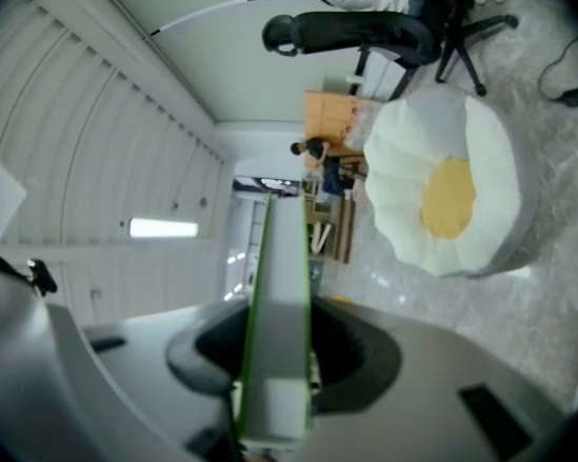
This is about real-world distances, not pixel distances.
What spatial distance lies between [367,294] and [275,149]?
2560mm

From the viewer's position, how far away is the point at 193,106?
1.50 m

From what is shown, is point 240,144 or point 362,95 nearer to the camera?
point 362,95

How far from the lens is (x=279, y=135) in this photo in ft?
6.79

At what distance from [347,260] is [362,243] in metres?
0.58

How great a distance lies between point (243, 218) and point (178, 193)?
4933 mm

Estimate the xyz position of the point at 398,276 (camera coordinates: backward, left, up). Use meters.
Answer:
(-1.092, -0.859, -0.363)

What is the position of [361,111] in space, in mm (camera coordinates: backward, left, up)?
(-1127, -662, 1062)

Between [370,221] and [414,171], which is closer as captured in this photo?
[414,171]

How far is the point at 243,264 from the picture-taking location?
684.5 centimetres

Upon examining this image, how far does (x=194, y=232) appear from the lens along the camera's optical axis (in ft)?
6.83

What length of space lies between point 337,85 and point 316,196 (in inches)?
95.07

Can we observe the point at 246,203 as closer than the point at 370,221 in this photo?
No

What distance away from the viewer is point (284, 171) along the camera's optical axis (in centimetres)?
352.2

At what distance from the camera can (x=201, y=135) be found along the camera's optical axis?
2.06 m

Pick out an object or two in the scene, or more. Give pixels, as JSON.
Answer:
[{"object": "book", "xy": [283, 304]}]

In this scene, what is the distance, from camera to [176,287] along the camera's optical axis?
7.089 ft

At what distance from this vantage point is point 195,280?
2.67 meters
